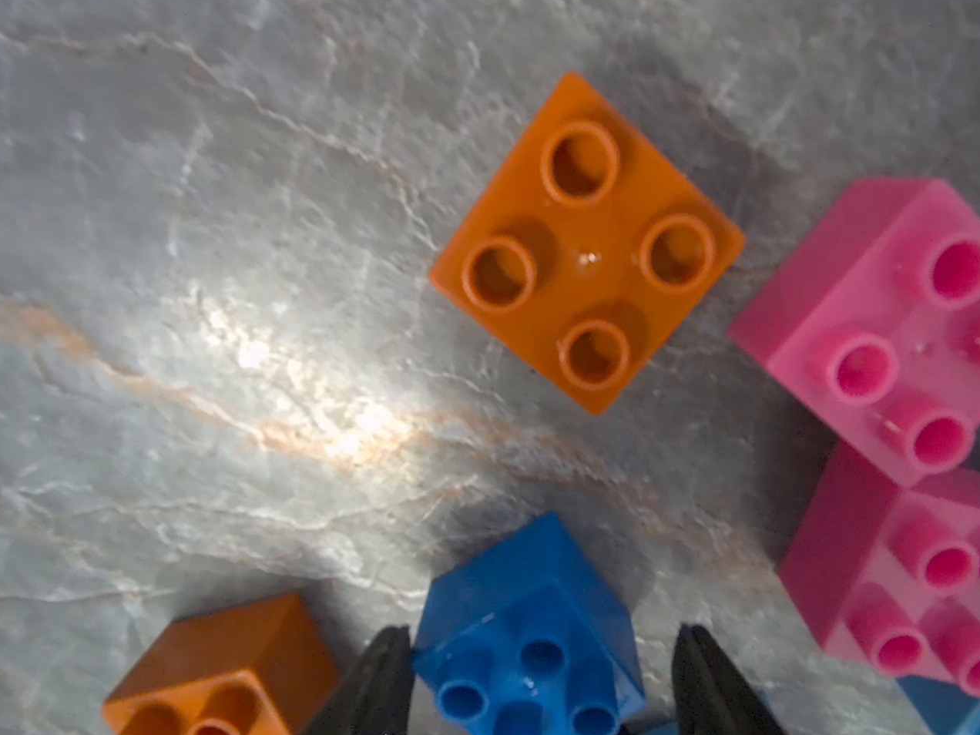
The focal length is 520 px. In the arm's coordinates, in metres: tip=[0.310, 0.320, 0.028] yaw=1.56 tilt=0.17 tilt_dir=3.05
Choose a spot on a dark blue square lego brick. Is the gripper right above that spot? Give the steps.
Dark blue square lego brick: pixel (526, 643)
Spot straight below the gripper: (541, 661)
Offset right in the picture ≈ -0.003 m
Offset up in the picture ≈ 0.010 m
Picture right, in the arm's axes = (cos(yaw), sin(yaw)) = (cos(1.56), sin(1.56)) = (0.011, 1.000)
Picture up, in the arm's axes = (-sin(yaw), cos(yaw)) = (-1.000, 0.011)
Move = offset right × picture right + offset up × picture up = -0.003 × (0.011, 1.000) + 0.010 × (-1.000, 0.011) = (-0.010, -0.003) m
New position = tip + move = (0.310, 0.320) + (-0.010, -0.003) = (0.300, 0.317) m
Length of the move = √((-0.010)² + (-0.003)²) = 0.010 m
Lined up (within 0.02 m)? 0.010 < 0.02, so yes
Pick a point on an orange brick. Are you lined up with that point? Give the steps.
Orange brick: pixel (588, 252)
Spot straight below the gripper: (541, 661)
Offset right in the picture ≈ 0.005 m
Offset up in the picture ≈ 0.070 m
Picture right, in the arm's axes = (cos(yaw), sin(yaw)) = (cos(1.56), sin(1.56)) = (0.011, 1.000)
Picture up, in the arm's axes = (-sin(yaw), cos(yaw)) = (-1.000, 0.011)
Move = offset right × picture right + offset up × picture up = 0.005 × (0.011, 1.000) + 0.070 × (-1.000, 0.011) = (-0.070, 0.006) m
New position = tip + move = (0.310, 0.320) + (-0.070, 0.006) = (0.240, 0.326) m
Length of the move = √((-0.070)² + 0.006²) = 0.070 m
Lined up (within 0.02 m)? 0.070 ≥ 0.02, so no
